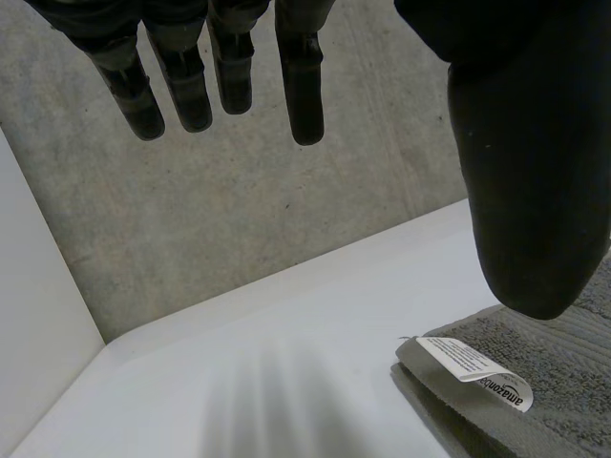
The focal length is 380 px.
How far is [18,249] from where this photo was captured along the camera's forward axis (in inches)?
18.98

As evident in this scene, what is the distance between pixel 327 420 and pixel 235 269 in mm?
430

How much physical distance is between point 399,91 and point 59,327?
0.63 meters

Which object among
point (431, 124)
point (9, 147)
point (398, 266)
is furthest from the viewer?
point (431, 124)

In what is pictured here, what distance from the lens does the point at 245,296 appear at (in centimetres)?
56.2

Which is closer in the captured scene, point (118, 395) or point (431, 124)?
point (118, 395)

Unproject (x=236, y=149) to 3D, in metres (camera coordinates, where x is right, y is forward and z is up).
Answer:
(-0.114, 0.608, 0.135)

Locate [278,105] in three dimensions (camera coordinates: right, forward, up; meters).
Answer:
(-0.046, 0.611, 0.207)

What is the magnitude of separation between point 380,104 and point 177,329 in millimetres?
483

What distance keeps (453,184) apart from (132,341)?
0.59 metres

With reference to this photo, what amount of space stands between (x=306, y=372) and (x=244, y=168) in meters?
0.40

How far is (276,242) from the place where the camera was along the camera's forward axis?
63.7cm

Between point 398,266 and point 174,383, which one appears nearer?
point 174,383

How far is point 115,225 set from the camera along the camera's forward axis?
1.947 feet

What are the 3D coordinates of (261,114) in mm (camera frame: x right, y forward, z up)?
(-74, 608, 192)

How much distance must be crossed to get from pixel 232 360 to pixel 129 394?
111 millimetres

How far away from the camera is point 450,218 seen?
0.59 m

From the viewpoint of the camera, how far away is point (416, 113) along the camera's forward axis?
2.131 feet

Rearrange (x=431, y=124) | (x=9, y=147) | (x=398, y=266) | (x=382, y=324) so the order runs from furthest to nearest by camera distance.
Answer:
(x=431, y=124) > (x=9, y=147) > (x=398, y=266) > (x=382, y=324)

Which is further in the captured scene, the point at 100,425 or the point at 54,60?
the point at 54,60

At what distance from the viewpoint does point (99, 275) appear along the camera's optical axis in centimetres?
59.8

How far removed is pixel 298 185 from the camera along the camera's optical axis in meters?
0.63

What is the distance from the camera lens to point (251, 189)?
2.035ft
